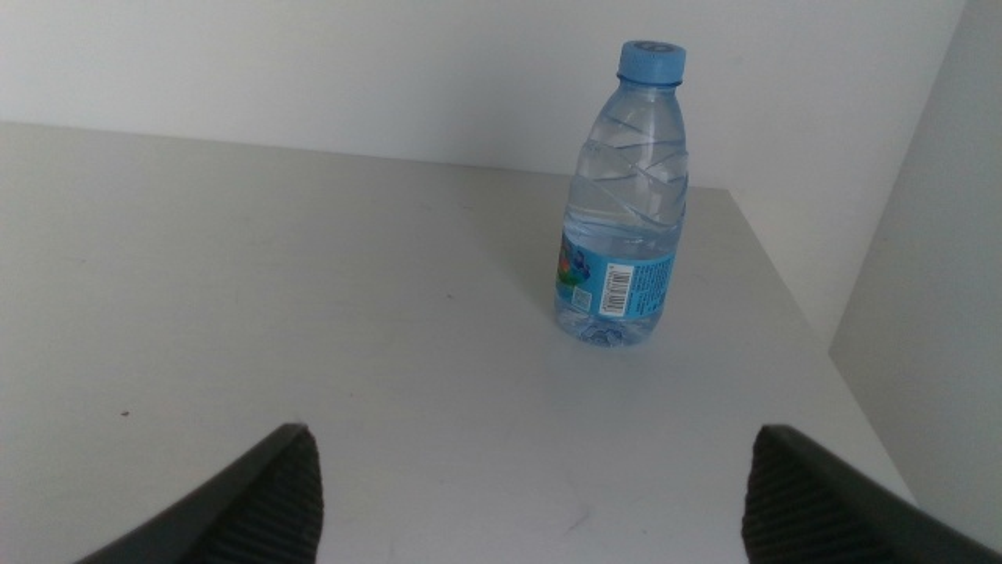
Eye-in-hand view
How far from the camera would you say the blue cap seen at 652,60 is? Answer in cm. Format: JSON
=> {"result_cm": 34.5}
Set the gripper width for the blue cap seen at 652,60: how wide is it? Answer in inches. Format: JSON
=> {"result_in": 0.8}
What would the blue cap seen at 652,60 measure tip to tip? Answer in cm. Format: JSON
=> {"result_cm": 3.1}
